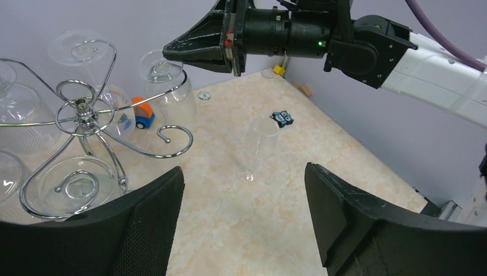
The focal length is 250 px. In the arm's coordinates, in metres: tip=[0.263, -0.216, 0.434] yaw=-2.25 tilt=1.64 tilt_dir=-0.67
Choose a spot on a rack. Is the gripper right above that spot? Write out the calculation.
Rack: at (88, 129)
Going straight down, the gripper lands: below the image
Gap right in the image ≈ -0.162 m
Gap up in the image ≈ 0.108 m
Image right, in the arm's axes = (cos(yaw), sin(yaw)) = (cos(-2.25), sin(-2.25)) = (-0.628, -0.778)
Image up, in the arm's axes = (-sin(yaw), cos(yaw)) = (0.778, -0.628)
Move = gap right · image right + gap up · image up = -0.162 · (-0.628, -0.778) + 0.108 · (0.778, -0.628) = (0.186, 0.058) m
Target = tip + move = (0.263, -0.216) + (0.186, 0.058) = (0.449, -0.158) m
Distance to move = √(0.186² + 0.058²) = 0.195 m
Lined up (within 0.02 m)? 0.195 ≥ 0.02, so no
